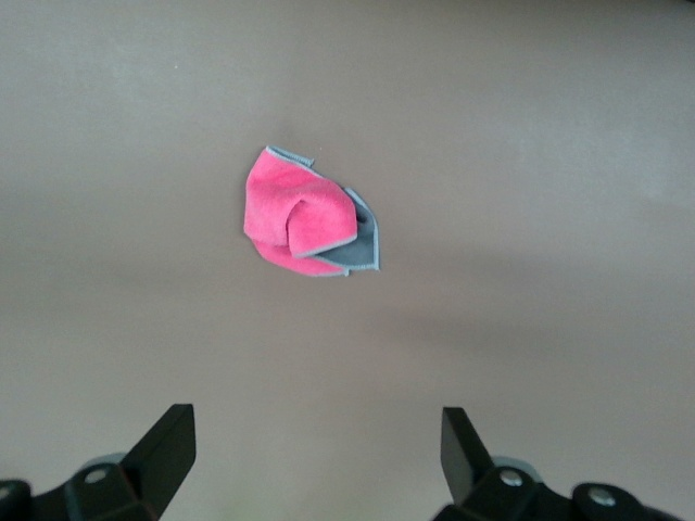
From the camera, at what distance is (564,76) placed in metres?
0.496

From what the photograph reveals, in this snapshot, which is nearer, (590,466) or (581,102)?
(581,102)

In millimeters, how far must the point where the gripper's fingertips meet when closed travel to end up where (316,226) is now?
337

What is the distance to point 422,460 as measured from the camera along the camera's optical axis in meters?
0.619

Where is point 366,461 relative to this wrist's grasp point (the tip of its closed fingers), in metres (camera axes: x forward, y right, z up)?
(0.453, 0.035, -0.235)

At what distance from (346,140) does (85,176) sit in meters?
0.322

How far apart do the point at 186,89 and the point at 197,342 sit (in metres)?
0.320

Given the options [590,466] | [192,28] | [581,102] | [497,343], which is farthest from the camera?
[590,466]

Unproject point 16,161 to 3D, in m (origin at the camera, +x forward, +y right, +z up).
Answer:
(0.502, -0.403, 0.122)

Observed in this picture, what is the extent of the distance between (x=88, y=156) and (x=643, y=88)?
67.5 cm

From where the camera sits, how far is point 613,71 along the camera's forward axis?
0.496 m

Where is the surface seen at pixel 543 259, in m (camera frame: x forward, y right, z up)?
(0.550, 0.254, 0.003)

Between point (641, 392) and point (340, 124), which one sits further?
point (641, 392)

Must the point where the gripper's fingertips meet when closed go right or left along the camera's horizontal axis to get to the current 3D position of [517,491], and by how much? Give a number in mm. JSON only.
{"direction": "right", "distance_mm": 50}

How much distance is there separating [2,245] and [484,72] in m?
0.633

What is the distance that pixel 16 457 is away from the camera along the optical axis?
600 millimetres

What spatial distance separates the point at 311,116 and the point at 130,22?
0.740 ft

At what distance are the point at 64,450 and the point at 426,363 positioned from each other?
53.4cm

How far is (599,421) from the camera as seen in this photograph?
0.611m

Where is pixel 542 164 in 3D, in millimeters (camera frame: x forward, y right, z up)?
(520, 239, 122)

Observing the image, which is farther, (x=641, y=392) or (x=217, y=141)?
(x=641, y=392)

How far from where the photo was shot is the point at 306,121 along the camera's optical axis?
501mm

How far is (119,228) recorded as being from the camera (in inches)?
20.68

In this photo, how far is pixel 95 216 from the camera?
20.49 inches

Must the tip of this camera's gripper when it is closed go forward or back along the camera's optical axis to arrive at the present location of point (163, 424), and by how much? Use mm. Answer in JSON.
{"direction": "back", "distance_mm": 35}

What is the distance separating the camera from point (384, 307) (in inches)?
22.05

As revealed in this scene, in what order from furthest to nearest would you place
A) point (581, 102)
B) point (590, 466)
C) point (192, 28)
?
1. point (590, 466)
2. point (581, 102)
3. point (192, 28)
